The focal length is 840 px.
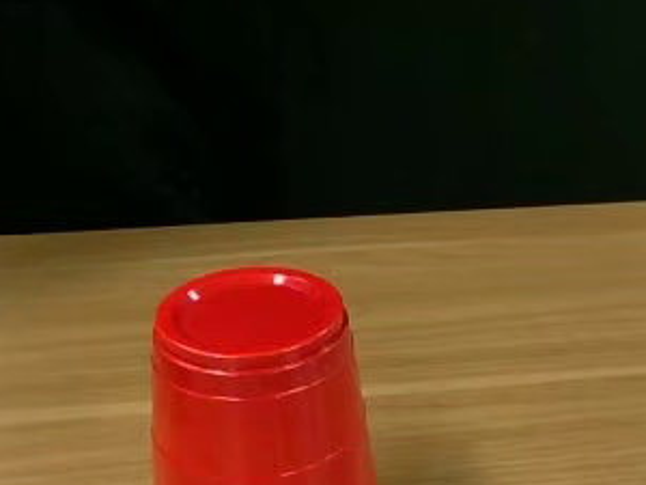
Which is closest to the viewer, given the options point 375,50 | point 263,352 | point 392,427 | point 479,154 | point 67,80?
point 263,352

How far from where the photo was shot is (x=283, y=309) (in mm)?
268

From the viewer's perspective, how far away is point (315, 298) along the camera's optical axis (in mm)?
272

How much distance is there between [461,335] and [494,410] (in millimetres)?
74

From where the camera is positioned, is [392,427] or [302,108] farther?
[302,108]

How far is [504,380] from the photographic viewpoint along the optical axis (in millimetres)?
428

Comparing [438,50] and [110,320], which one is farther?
[438,50]

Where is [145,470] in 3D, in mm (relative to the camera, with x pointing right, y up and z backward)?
(-79, -103, -376)

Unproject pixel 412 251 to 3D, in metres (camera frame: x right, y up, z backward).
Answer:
(0.062, -0.006, -0.577)

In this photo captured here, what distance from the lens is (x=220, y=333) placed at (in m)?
0.260

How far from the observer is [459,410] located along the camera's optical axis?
1.331ft

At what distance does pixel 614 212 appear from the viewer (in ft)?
2.063

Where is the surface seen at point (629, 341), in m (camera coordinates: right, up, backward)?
(0.172, -0.056, -0.459)

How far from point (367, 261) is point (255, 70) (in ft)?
0.694

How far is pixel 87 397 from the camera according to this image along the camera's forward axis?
431mm

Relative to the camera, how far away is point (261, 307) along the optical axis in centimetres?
27.1

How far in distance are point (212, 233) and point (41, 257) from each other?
0.392 feet

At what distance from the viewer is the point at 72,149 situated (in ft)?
2.079

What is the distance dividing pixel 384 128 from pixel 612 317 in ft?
1.329

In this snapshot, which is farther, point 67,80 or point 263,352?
point 67,80

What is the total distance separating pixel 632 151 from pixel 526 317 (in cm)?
48.0

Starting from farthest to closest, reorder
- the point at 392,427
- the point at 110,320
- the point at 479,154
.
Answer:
the point at 479,154 > the point at 110,320 > the point at 392,427

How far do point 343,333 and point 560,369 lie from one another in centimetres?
21.2
